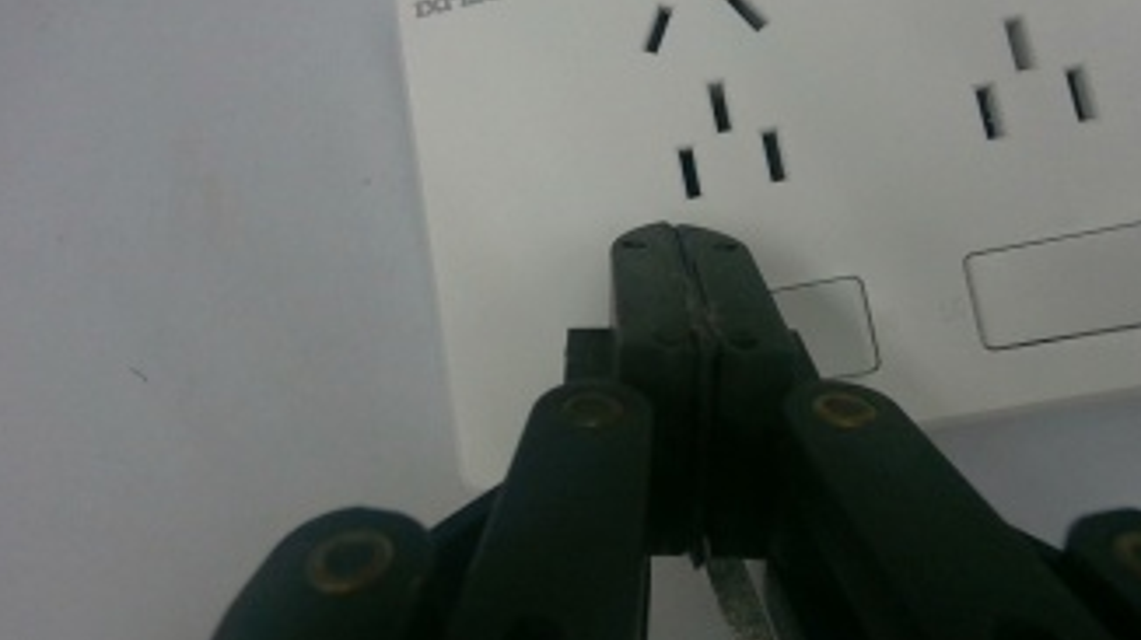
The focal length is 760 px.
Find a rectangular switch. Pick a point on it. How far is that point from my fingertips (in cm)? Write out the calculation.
Where the fingertips would meet: at (667, 288), depth ≈ 11.2 cm
Rectangular switch: at (1083, 281), depth ≈ 10.5 cm
Forward = object depth - fingertip depth = 10.5 - 11.2 = -0.7 cm
Right of the fingertips ≈ 5.7 cm
Down from the fingertips ≈ -0.1 cm
Straight-line distance = sqrt(forward^2 + right^2 + down^2) = sqrt((-0.7)^2 + 5.7^2 + (-0.1)^2) = 5.7 cm
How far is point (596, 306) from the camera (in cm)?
11.4
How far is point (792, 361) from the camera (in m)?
0.074
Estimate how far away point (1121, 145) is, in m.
0.106
